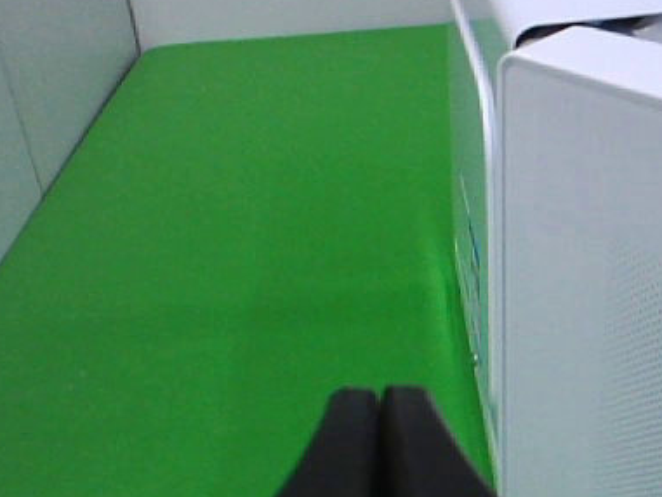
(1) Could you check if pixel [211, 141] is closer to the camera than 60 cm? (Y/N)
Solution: N
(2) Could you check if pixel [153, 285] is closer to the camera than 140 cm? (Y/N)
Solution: Y
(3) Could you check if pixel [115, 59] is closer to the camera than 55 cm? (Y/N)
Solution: N
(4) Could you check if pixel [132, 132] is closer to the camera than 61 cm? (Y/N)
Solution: N
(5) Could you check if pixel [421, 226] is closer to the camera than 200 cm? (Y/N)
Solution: Y
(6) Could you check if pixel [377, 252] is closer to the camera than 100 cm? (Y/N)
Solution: Y
